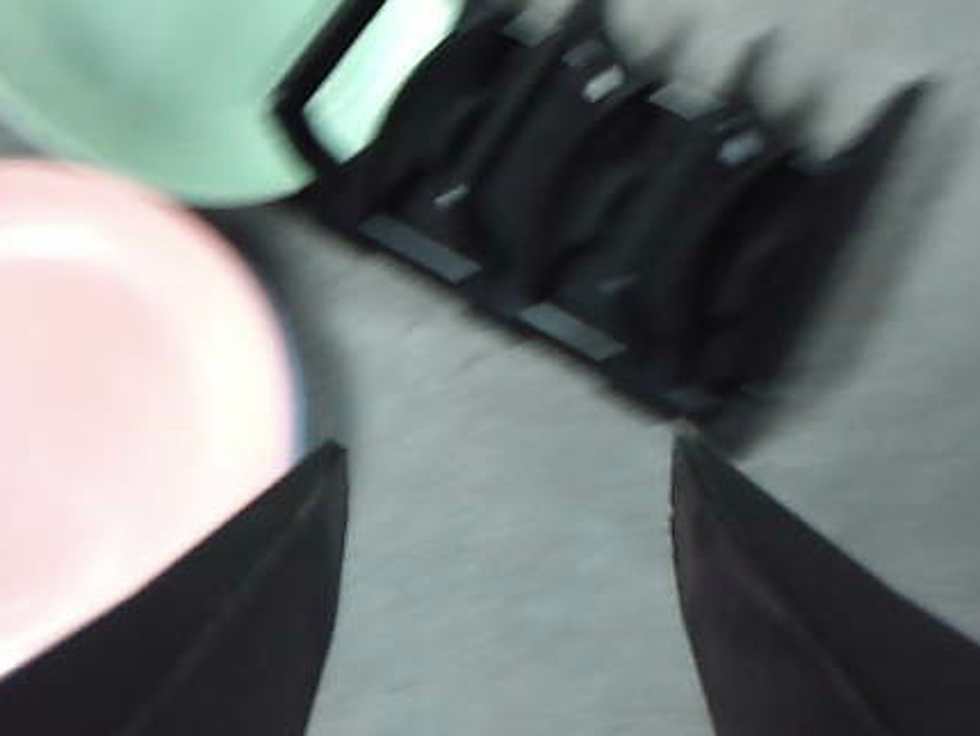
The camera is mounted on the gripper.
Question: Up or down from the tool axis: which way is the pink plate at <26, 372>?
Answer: down

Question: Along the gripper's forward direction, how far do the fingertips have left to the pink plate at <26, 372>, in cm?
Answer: 21.3

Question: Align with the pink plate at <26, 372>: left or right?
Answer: left

